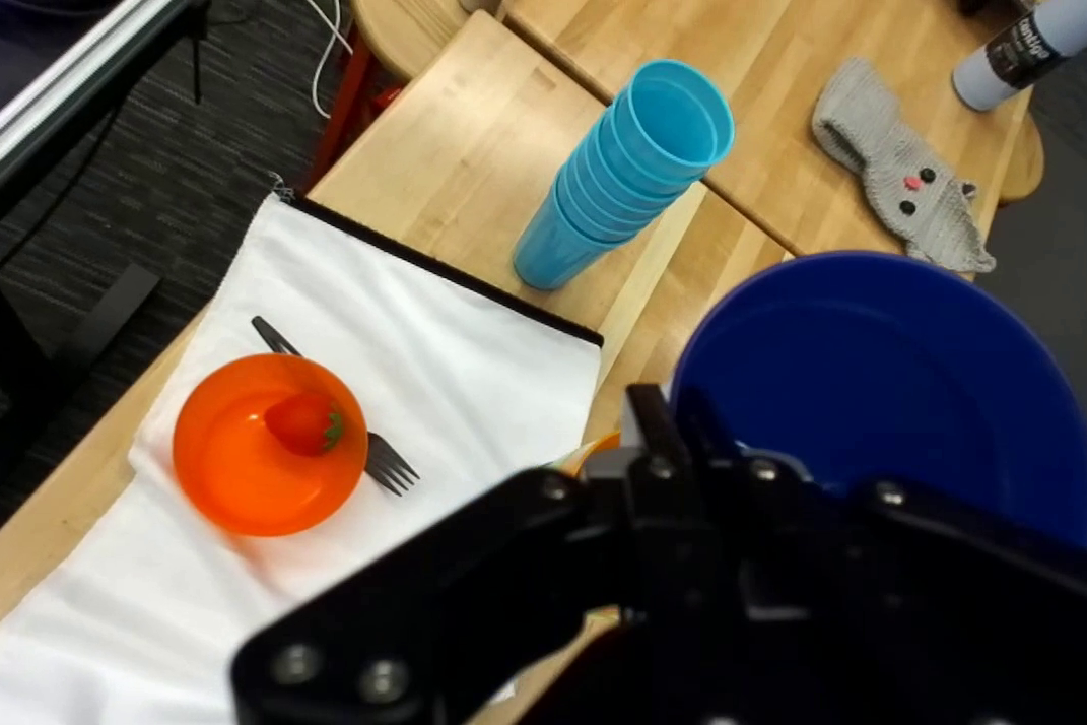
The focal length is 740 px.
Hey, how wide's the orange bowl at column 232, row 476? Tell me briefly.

11.9 cm wide.

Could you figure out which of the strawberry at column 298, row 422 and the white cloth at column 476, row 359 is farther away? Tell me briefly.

Looks like the white cloth.

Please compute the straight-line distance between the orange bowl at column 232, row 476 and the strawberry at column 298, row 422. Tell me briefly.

approx 5.7 cm

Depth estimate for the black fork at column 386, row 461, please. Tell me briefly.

54.4 cm, roughly.

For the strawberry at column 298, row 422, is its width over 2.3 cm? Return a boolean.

true

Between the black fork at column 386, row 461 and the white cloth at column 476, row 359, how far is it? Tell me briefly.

Roughly 11.1 cm.

